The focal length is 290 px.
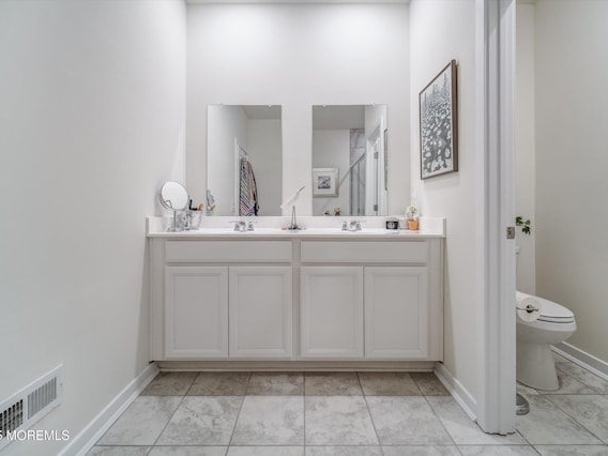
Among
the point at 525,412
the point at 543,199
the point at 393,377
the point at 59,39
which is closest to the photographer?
the point at 59,39

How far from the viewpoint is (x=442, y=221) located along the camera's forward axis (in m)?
1.74

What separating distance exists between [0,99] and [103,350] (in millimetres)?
1082

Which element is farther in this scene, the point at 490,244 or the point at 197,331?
the point at 197,331

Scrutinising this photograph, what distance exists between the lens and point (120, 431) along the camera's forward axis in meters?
1.35

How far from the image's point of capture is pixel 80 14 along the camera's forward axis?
4.00ft

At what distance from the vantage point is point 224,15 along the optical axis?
2.31 m

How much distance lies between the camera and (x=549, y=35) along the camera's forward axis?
212 centimetres

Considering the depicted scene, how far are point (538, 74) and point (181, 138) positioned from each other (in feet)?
9.24

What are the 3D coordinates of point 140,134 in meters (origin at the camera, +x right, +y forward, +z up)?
(-0.95, 1.70, 0.55)

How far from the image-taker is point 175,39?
2.14m

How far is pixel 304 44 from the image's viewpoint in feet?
7.66

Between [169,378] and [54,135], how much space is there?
4.84 feet

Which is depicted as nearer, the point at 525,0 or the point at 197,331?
the point at 197,331

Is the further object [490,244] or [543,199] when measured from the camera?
[543,199]

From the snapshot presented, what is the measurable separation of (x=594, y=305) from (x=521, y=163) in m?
1.11

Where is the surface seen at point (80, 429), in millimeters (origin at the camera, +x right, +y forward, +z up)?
(-935, 1218, -845)

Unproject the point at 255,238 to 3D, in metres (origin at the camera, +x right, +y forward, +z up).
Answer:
(-0.30, 1.79, -0.06)

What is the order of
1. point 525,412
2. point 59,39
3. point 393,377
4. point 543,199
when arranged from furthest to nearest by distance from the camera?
1. point 543,199
2. point 393,377
3. point 525,412
4. point 59,39

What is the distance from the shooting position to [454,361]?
163 centimetres

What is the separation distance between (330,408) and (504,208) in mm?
1297

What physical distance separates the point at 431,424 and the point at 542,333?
2.68 feet

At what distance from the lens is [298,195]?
2317 millimetres
